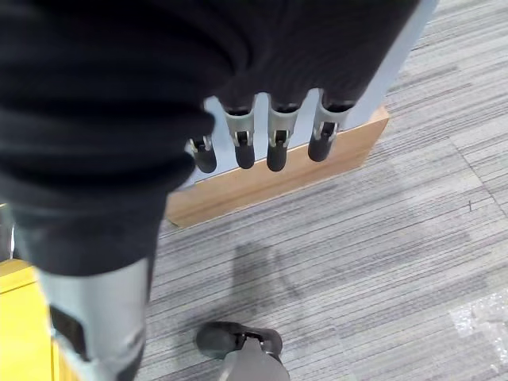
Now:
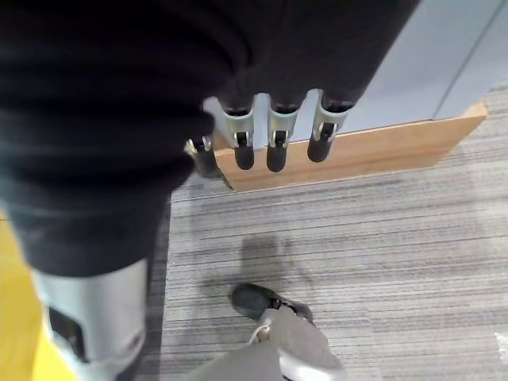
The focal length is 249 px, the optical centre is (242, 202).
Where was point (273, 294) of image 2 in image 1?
[238, 328]
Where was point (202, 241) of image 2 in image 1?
[156, 289]
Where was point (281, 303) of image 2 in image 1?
[246, 336]
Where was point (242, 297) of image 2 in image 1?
[207, 338]
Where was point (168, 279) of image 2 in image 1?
hidden
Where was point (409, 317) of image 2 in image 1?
[370, 314]
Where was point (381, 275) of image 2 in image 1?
[337, 280]
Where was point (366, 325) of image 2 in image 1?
[333, 334]
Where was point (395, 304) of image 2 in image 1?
[355, 305]
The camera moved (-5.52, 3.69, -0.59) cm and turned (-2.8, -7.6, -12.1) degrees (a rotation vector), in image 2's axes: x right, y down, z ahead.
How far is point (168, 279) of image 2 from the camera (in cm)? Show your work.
In image 1: hidden, so can't triangulate
Estimated depth ≈ 61.7 cm
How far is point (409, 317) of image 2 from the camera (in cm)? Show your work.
In image 1: (370, 314)
Lens distortion: small
Corrected for the turn = (370, 314) rotated by (2.8, 7.6, 12.1) degrees = (384, 336)
Parallax in x = 384 − 409 = -25 px
Pixels from centre = 384 − 242 = 142 px
Depth = (focal length × move right − pixels from centre × move ahead) ÷ parallax = (249 × (-5.52) − 142 × (-0.59)) ÷ (-25) = (-1374.48 − (-83.78)) ÷ (-25) = -1290.7 ÷ (-25) = 51.6 cm
